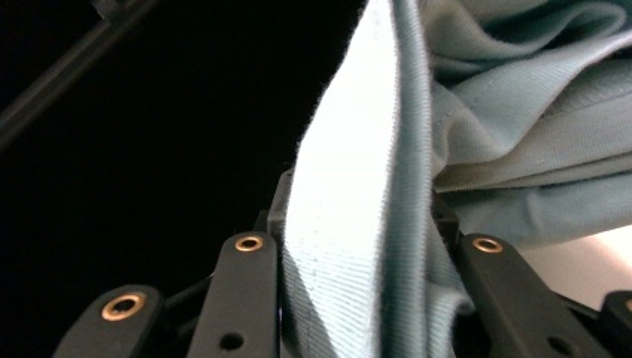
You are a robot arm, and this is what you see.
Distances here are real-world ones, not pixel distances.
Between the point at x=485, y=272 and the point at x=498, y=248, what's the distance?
About 0.012 meters, straight-line.
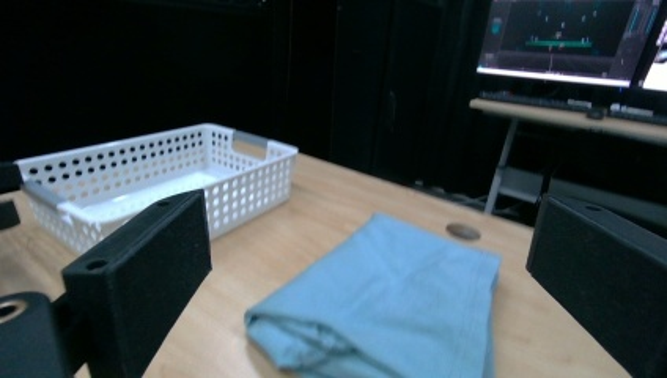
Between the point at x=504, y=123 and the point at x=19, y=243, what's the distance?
About 2.195 meters, straight-line.
